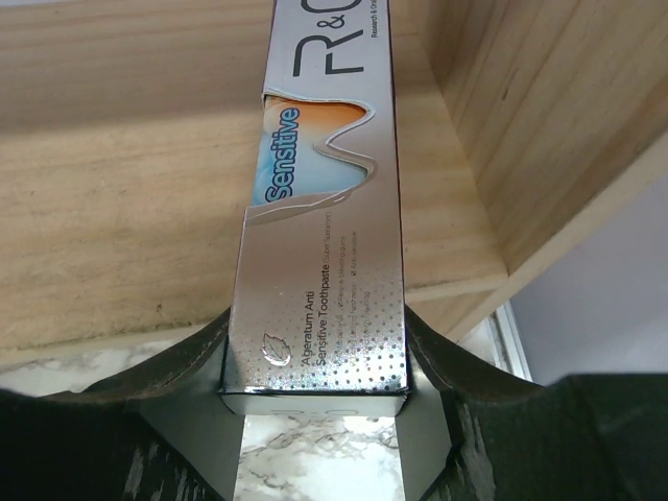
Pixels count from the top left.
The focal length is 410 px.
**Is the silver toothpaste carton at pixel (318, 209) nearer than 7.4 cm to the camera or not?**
Nope

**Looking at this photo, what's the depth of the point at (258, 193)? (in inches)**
~5.0 in

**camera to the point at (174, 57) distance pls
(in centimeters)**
~21.1 cm

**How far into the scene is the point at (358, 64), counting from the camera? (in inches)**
~5.9 in

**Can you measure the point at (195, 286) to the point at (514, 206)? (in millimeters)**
~125 mm

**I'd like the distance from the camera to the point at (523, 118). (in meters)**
~0.140 m

